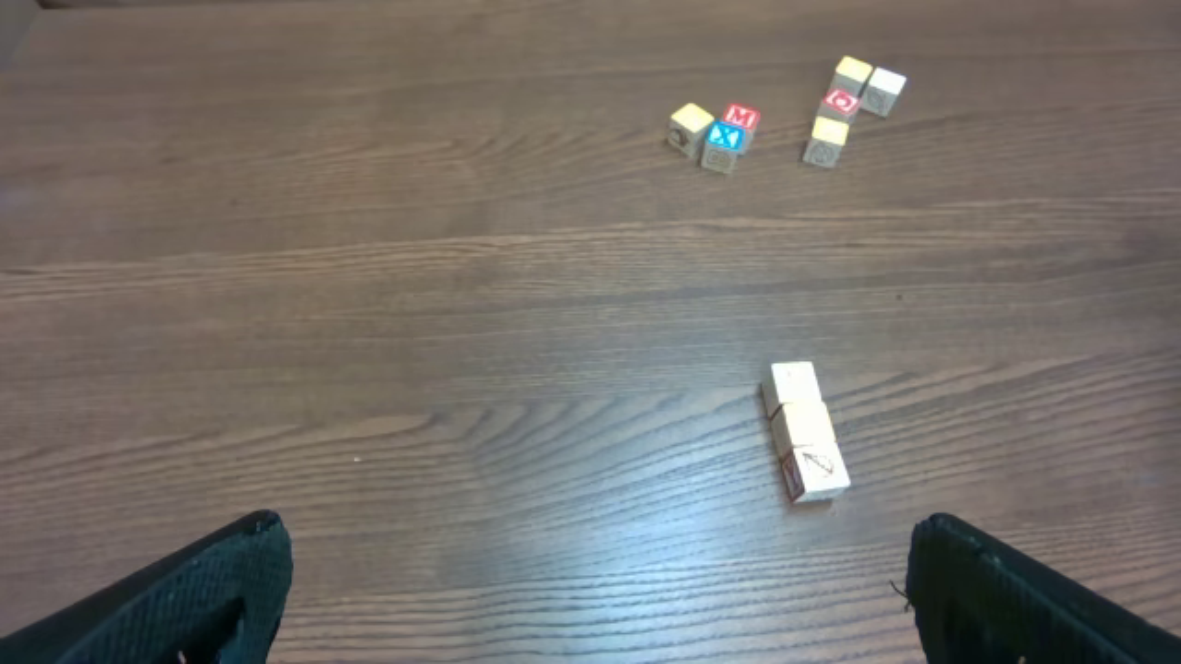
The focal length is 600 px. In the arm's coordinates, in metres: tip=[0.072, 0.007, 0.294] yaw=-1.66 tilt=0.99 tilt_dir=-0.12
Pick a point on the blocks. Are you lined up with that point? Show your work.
Blocks: pixel (809, 430)
Going straight down, the gripper lands at: (566, 646)
Error right in the image ≈ 0.157 m
Error up in the image ≈ 0.128 m
Image right, in the arm's axes = (cos(yaw), sin(yaw)) = (cos(-1.66), sin(-1.66)) = (-0.089, -0.996)
Image up, in the arm's axes = (-sin(yaw), cos(yaw)) = (0.996, -0.089)
Move = error right · image right + error up · image up = 0.157 · (-0.089, -0.996) + 0.128 · (0.996, -0.089) = (0.114, -0.168) m
New position = tip + move = (0.072, 0.007) + (0.114, -0.168) = (0.186, -0.161) m
Distance to move = √(0.114² + (-0.168)²) = 0.203 m
Lined up (within 0.02 m)? 0.203 ≥ 0.02, so no
